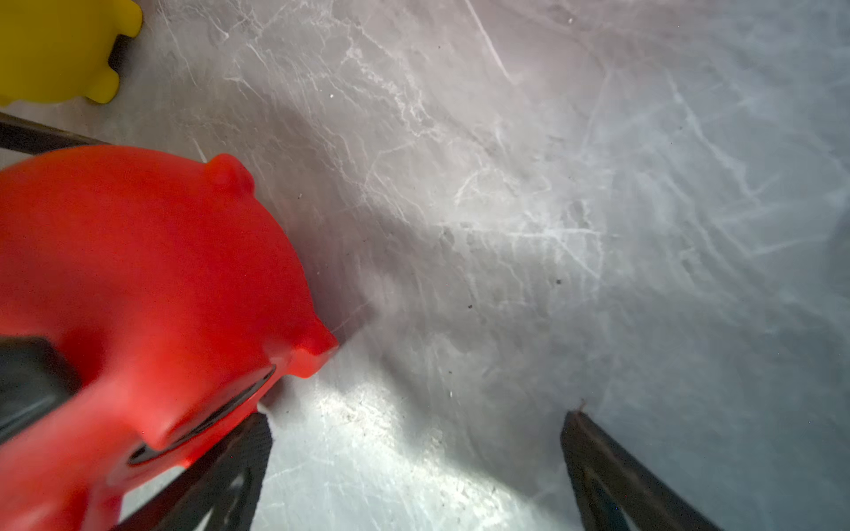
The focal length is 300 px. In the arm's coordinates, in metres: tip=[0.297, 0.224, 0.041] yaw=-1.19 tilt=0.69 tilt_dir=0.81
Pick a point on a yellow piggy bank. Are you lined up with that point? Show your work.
Yellow piggy bank: pixel (63, 61)
Where the gripper would land if lowered vertically: (441, 402)
Error right in the image ≈ -0.243 m
Error up in the image ≈ 0.182 m
Image right, in the arm's axes = (cos(yaw), sin(yaw)) = (cos(-1.19), sin(-1.19)) = (0.372, -0.928)
Image up, in the arm's axes = (-sin(yaw), cos(yaw)) = (0.928, 0.372)
Move = error right · image right + error up · image up = -0.243 · (0.372, -0.928) + 0.182 · (0.928, 0.372) = (0.079, 0.293) m
New position = tip + move = (0.297, 0.224) + (0.079, 0.293) = (0.376, 0.517) m
Distance to move = √(0.079² + 0.293²) = 0.303 m
Lined up (within 0.02 m)? 0.303 ≥ 0.02, so no
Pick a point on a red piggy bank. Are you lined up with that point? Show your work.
Red piggy bank: pixel (152, 273)
Where the gripper would land if lowered vertically: (441, 402)
Error right in the image ≈ -0.052 m
Error up in the image ≈ 0.042 m
Image right, in the arm's axes = (cos(yaw), sin(yaw)) = (cos(-1.19), sin(-1.19)) = (0.372, -0.928)
Image up, in the arm's axes = (-sin(yaw), cos(yaw)) = (0.928, 0.372)
Move = error right · image right + error up · image up = -0.052 · (0.372, -0.928) + 0.042 · (0.928, 0.372) = (0.020, 0.064) m
New position = tip + move = (0.297, 0.224) + (0.020, 0.064) = (0.317, 0.288) m
Distance to move = √(0.020² + 0.064²) = 0.067 m
Lined up (within 0.02 m)? 0.067 ≥ 0.02, so no
